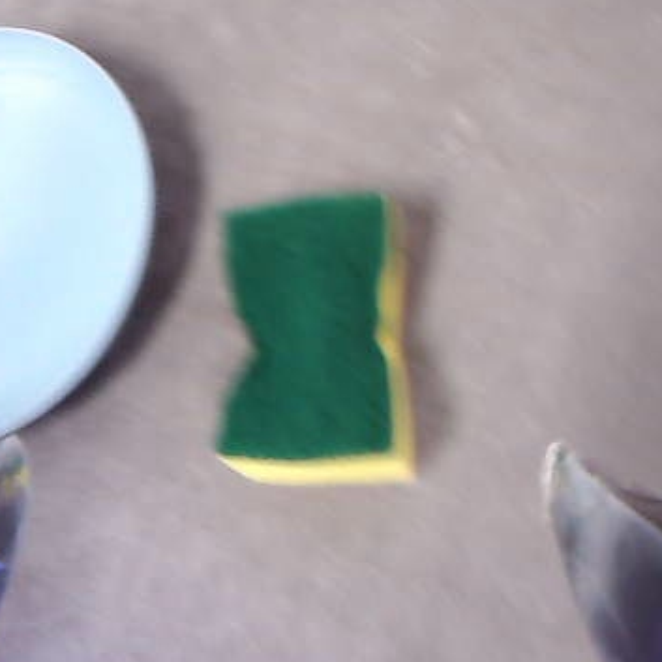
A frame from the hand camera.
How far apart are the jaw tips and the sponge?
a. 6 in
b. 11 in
a.
